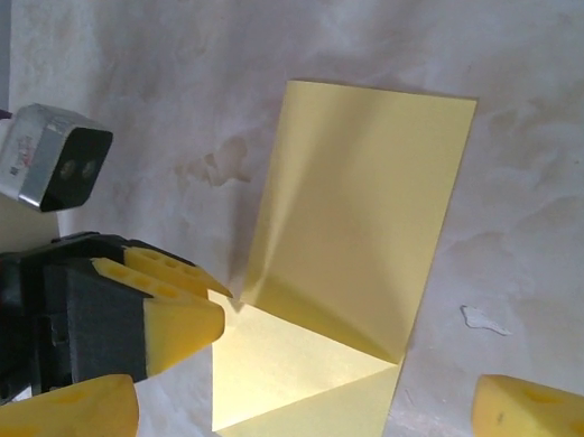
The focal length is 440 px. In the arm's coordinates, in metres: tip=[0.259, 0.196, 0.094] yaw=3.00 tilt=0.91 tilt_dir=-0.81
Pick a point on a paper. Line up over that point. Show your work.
Paper: at (308, 354)
Going straight down, the gripper lands at: (475, 341)
Gap right in the image ≈ -0.080 m
Gap up in the image ≈ -0.017 m
Image right, in the arm's axes = (cos(yaw), sin(yaw)) = (cos(3.00), sin(3.00)) = (-0.990, 0.141)
Image up, in the arm's axes = (-sin(yaw), cos(yaw)) = (-0.141, -0.990)
Move = gap right × image right + gap up × image up = -0.080 × (-0.990, 0.141) + (-0.017) × (-0.141, -0.990) = (0.082, 0.006) m
New position = tip + move = (0.259, 0.196) + (0.082, 0.006) = (0.341, 0.202) m
Distance to move = √(0.082² + 0.006²) = 0.082 m
Lined up before the move (within 0.02 m)? 0.082 ≥ 0.02, so no
